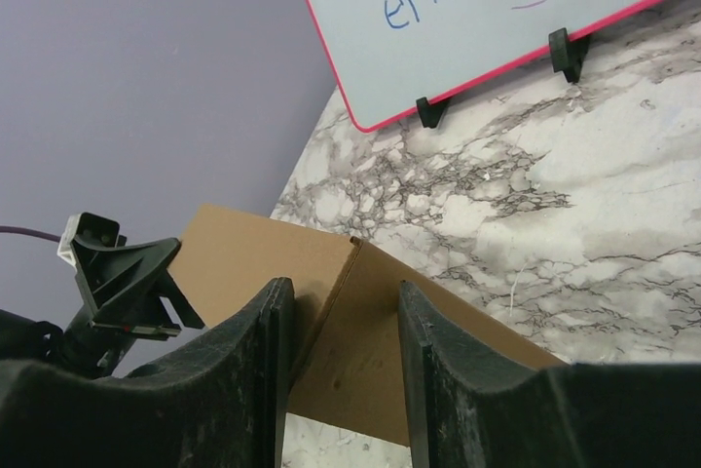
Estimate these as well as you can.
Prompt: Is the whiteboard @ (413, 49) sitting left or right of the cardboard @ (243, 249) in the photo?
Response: right

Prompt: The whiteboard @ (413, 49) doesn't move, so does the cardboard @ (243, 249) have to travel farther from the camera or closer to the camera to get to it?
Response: farther

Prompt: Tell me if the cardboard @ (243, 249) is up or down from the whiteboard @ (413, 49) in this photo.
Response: down

